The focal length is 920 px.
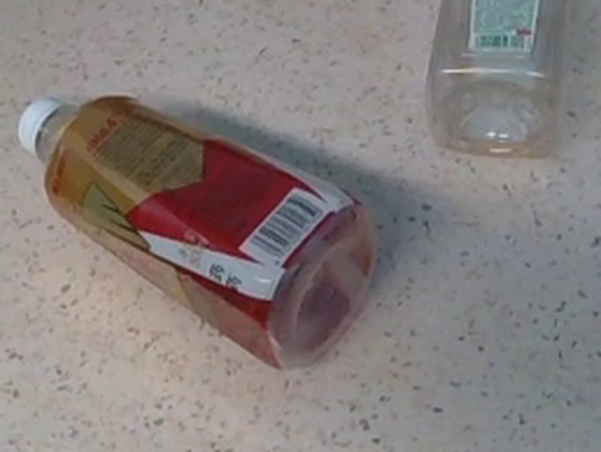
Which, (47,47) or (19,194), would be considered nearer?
(19,194)

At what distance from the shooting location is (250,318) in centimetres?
34.4

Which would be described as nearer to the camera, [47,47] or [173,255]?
[173,255]

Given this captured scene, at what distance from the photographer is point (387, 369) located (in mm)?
379

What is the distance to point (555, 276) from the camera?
39.3 centimetres

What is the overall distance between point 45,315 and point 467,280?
0.19m

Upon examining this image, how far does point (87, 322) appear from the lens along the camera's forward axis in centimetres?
41.4

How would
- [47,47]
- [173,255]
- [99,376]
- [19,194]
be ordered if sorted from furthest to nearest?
[47,47] > [19,194] > [99,376] > [173,255]

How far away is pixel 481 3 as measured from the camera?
0.41 m

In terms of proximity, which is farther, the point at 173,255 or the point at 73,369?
the point at 73,369

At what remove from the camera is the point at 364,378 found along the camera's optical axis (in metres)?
0.38

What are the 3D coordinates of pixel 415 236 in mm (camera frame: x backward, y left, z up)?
(-414, -50, -4)

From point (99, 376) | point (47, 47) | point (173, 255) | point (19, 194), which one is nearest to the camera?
point (173, 255)

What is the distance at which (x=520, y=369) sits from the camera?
372 mm

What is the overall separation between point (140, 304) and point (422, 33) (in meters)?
0.21

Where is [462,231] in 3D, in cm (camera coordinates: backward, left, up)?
(-41.1, -6.9, -0.2)

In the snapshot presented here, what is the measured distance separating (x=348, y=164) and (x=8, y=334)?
178mm

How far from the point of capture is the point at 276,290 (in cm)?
33.6

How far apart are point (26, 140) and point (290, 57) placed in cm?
14.9

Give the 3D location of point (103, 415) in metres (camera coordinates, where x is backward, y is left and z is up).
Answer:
(-0.386, 0.083, -0.079)

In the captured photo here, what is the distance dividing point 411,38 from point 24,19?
0.794 ft

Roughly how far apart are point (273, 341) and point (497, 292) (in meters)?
0.10

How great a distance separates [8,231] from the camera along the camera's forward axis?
451 mm
